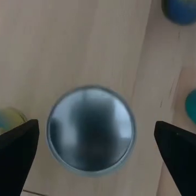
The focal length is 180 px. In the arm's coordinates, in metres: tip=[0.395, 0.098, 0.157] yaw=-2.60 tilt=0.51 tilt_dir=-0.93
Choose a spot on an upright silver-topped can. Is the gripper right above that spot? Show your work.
Upright silver-topped can: at (90, 135)
Spot straight below the gripper: (100, 130)
Gap right in the image ≈ -0.007 m
Gap up in the image ≈ -0.004 m
Image right, in the arm's axes = (cos(yaw), sin(yaw)) = (cos(-2.60), sin(-2.60)) = (-0.857, -0.516)
Image up, in the arm's axes = (-sin(yaw), cos(yaw)) = (0.516, -0.857)
Move = gap right × image right + gap up × image up = -0.007 × (-0.857, -0.516) + (-0.004) × (0.516, -0.857) = (0.004, 0.007) m
Goal = tip + move = (0.395, 0.098) + (0.004, 0.007) = (0.399, 0.105) m
Distance to move = √(0.004² + 0.007²) = 0.008 m
Lined up (within 0.02 m)? 0.008 < 0.02, so yes
